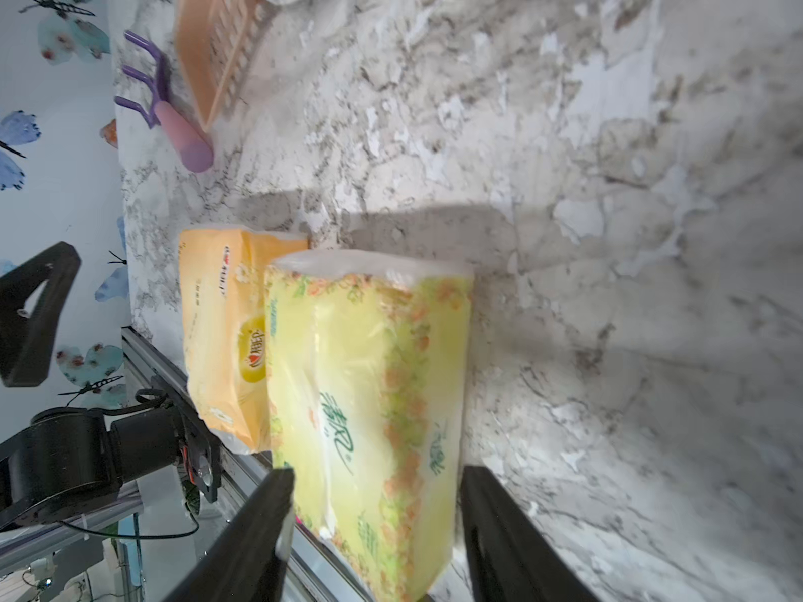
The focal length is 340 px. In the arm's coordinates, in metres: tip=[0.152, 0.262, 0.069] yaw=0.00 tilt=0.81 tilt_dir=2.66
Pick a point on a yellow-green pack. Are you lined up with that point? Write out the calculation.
Yellow-green pack: at (370, 385)
Spot straight below the gripper: (422, 453)
Gap right in the image ≈ -0.014 m
Gap up in the image ≈ 0.021 m
Image right, in the arm's axes = (cos(yaw), sin(yaw)) = (cos(0.00), sin(0.00)) = (1.000, 0.000)
Image up, in the arm's axes = (-sin(yaw), cos(yaw)) = (0.000, 1.000)
Move = gap right * image right + gap up * image up = -0.014 * (1.000, 0.000) + 0.021 * (0.000, 1.000) = (-0.014, 0.021) m
Goal = tip + move = (0.152, 0.262) + (-0.014, 0.021) = (0.138, 0.283) m
Length of the move = sqrt((-0.014)^2 + 0.021^2) = 0.025 m
Lined up (within 0.02 m)? 0.025 >= 0.02, so no
